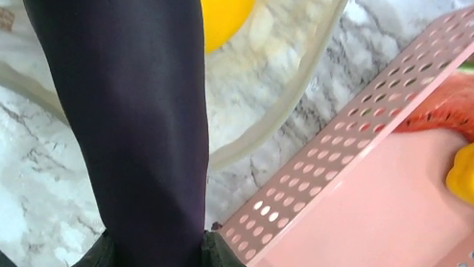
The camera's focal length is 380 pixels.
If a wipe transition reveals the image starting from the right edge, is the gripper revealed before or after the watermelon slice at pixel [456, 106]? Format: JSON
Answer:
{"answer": "after"}
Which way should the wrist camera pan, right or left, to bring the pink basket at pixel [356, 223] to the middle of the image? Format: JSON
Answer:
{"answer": "right"}
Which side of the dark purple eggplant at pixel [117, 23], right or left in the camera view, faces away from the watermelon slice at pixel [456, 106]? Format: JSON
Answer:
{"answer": "left"}
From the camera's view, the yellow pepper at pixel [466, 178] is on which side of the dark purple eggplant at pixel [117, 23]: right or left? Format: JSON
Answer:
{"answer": "right"}
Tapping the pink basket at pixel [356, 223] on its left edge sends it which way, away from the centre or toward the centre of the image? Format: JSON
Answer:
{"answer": "away from the centre"}
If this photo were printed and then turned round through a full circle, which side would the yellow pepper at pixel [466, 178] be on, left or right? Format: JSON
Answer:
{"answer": "right"}
